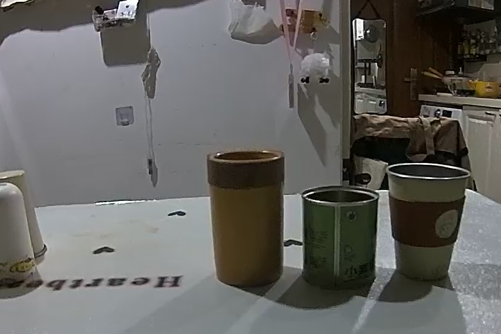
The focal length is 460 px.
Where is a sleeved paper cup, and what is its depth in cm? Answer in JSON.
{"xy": [425, 220], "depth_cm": 41.0}
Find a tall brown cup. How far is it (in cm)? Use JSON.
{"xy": [246, 226], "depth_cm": 41.5}
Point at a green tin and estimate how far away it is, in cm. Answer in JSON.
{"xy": [340, 238], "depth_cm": 40.6}
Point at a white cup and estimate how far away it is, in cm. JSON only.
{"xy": [0, 235], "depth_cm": 40.8}
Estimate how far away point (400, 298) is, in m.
0.400
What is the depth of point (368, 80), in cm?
339.0
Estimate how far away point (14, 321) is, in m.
0.343
